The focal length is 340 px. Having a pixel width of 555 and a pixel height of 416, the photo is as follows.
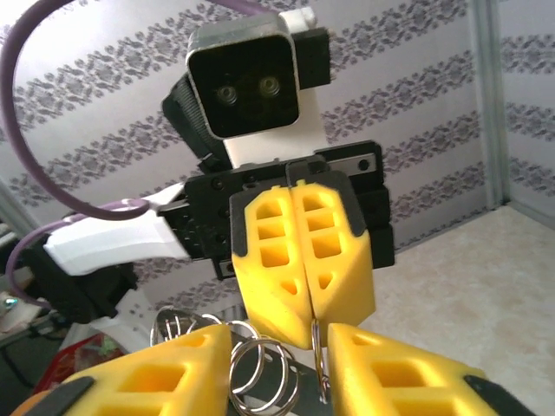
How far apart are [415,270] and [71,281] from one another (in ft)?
2.162

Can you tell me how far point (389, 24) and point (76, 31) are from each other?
578 mm

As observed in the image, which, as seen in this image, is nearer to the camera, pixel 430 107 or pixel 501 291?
pixel 501 291

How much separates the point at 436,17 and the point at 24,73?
78.5 centimetres

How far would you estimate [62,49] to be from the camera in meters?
0.593

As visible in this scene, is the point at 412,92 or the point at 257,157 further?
the point at 412,92

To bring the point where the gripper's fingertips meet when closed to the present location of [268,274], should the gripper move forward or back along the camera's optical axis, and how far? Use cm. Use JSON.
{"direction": "forward", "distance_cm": 2.4}

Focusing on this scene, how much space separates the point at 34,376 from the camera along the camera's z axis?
2.266 m

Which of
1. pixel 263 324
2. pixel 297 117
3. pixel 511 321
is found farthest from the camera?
pixel 511 321

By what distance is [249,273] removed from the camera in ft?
0.391

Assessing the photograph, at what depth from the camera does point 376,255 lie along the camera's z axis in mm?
185

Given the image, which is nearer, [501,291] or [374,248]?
[374,248]

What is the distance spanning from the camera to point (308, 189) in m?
0.143

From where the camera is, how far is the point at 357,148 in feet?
0.576

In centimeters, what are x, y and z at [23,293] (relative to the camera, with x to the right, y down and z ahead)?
(-31.6, 10.2, 42.0)

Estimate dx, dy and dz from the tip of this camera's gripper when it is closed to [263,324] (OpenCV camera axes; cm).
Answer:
(-0.6, 0.6, 3.2)

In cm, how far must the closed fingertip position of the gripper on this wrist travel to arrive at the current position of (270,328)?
3.0

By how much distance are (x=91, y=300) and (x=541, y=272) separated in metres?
0.754

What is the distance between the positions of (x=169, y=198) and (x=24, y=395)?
2.703m

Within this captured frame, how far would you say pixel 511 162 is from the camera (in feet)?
2.638

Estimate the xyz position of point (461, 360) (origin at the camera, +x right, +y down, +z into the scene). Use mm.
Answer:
(302, 245, 555)

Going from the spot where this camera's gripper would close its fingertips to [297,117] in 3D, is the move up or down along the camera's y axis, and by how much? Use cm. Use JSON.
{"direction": "up", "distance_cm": 7.8}

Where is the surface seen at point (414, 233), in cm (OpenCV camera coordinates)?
(36.1, 5.8, 89.6)

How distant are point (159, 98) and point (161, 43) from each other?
0.317 ft

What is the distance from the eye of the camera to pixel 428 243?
0.812 metres

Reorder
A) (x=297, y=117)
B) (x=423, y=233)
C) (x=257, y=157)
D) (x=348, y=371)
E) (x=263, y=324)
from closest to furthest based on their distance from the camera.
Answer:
(x=348, y=371) → (x=263, y=324) → (x=297, y=117) → (x=257, y=157) → (x=423, y=233)

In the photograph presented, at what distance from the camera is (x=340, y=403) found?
0.228 feet
